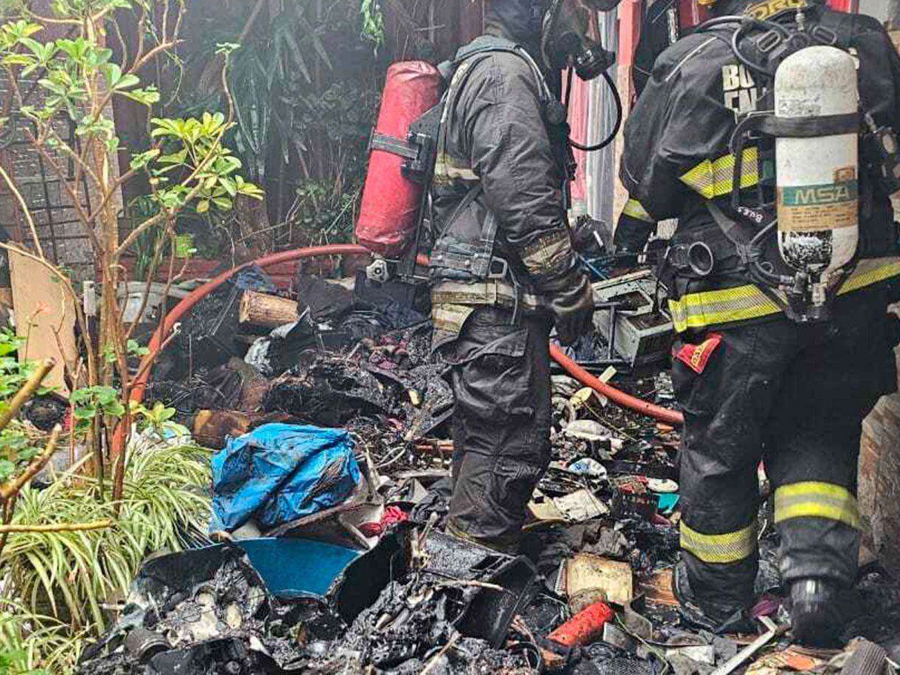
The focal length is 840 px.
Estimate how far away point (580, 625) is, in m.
2.711
